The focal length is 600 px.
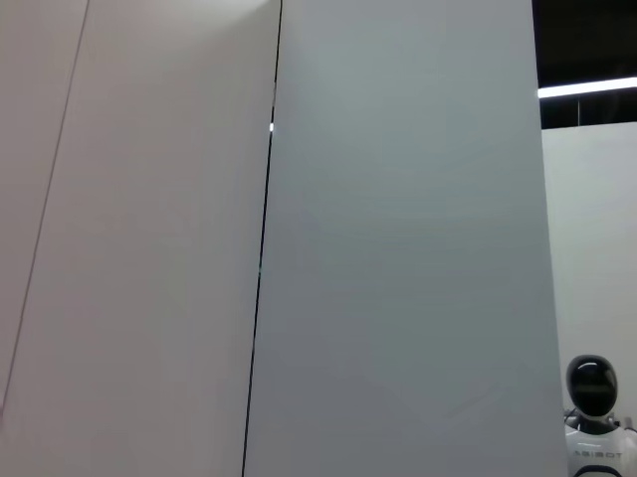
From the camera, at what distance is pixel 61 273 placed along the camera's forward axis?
0.517 metres

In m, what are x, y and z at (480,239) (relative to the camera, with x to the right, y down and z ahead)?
(0.221, -0.002, 0.799)

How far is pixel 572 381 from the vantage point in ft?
6.795

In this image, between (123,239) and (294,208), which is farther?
(294,208)

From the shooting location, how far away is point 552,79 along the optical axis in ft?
13.027

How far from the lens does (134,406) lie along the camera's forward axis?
1.956 ft

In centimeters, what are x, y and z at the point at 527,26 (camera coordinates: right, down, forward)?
(30.4, -30.5, 86.6)

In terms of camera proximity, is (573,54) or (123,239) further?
(573,54)

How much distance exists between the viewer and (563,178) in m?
2.939

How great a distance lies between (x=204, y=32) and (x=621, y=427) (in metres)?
2.064

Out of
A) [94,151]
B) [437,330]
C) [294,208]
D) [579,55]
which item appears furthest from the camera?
[579,55]

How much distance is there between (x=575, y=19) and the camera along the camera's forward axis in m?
3.532

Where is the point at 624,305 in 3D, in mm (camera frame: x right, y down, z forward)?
(1322, 273, 2594)

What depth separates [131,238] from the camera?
1.982 ft

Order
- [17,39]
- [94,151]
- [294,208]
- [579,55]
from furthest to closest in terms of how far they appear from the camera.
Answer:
[579,55] > [294,208] > [94,151] > [17,39]

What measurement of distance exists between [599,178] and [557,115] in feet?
3.639

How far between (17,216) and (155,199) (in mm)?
181

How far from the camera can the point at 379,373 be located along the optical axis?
0.780 meters

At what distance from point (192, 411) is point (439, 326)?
1.057 feet

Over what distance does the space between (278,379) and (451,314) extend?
0.243 m

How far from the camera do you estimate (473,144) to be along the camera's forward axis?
0.841m

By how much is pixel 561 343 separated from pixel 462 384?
2066 mm

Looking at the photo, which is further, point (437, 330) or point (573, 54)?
point (573, 54)
